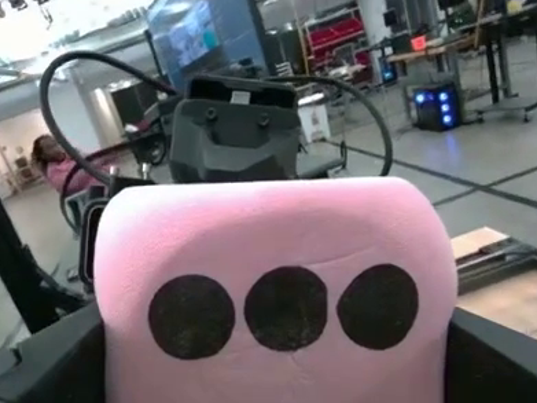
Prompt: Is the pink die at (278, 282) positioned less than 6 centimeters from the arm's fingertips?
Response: yes

